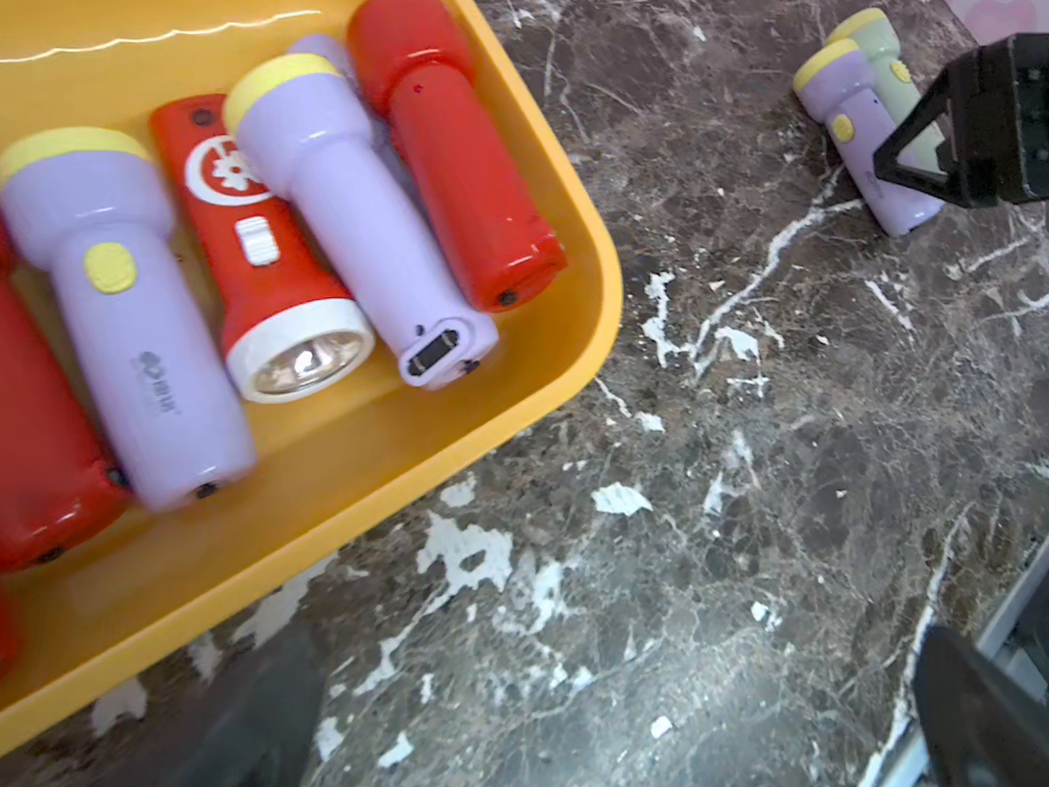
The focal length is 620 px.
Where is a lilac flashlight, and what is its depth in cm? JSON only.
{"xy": [86, 207], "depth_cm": 20.0}
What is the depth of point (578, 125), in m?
0.346
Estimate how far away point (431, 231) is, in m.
0.228
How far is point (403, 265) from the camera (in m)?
0.216
